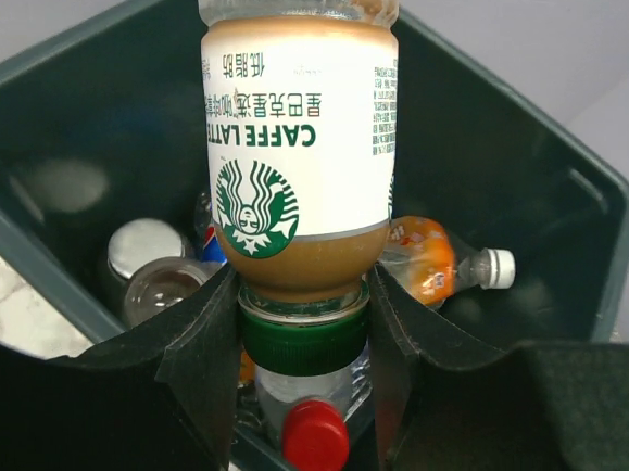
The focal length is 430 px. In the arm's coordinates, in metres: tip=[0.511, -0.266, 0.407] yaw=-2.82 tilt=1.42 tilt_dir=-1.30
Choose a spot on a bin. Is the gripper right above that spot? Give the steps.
Bin: pixel (91, 144)
Going straight down, the gripper lands at: (306, 269)
Offset right in the image ≈ -0.112 m
Offset up in the image ≈ 0.110 m
Image right, in the arm's axes = (cos(yaw), sin(yaw)) = (cos(-2.82), sin(-2.82)) = (-0.949, -0.316)
Image up, in the arm's axes = (-sin(yaw), cos(yaw)) = (0.316, -0.949)
Move = offset right × image right + offset up × image up = -0.112 × (-0.949, -0.316) + 0.110 × (0.316, -0.949) = (0.141, -0.069) m
New position = tip + move = (0.511, -0.266) + (0.141, -0.069) = (0.652, -0.335) m
Distance to move = √(0.141² + (-0.069)²) = 0.157 m
Lined up (within 0.02 m)? 0.157 ≥ 0.02, so no
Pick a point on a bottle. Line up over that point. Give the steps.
Bottle: pixel (429, 262)
Going straight down, the gripper lands at: (306, 269)
Offset right in the image ≈ 0.114 m
Offset up in the image ≈ 0.062 m
Image right, in the arm's axes = (cos(yaw), sin(yaw)) = (cos(-2.82), sin(-2.82)) = (-0.949, -0.316)
Image up, in the arm's axes = (-sin(yaw), cos(yaw)) = (0.316, -0.949)
Move = offset right × image right + offset up × image up = 0.114 × (-0.949, -0.316) + 0.062 × (0.316, -0.949) = (-0.089, -0.095) m
New position = tip + move = (0.511, -0.266) + (-0.089, -0.095) = (0.422, -0.361) m
Distance to move = √((-0.089)² + (-0.095)²) = 0.130 m
Lined up to begin with (within 0.02 m)? 0.130 ≥ 0.02, so no
